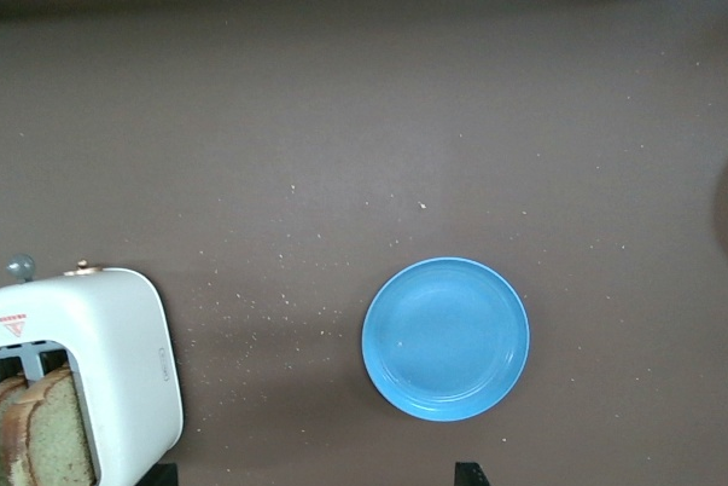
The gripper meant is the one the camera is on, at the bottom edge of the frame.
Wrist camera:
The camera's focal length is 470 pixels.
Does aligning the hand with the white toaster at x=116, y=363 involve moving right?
no

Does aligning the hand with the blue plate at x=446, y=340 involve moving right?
yes

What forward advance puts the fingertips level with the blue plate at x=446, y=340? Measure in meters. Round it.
0.40 m

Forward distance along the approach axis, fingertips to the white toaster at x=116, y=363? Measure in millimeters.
265 mm

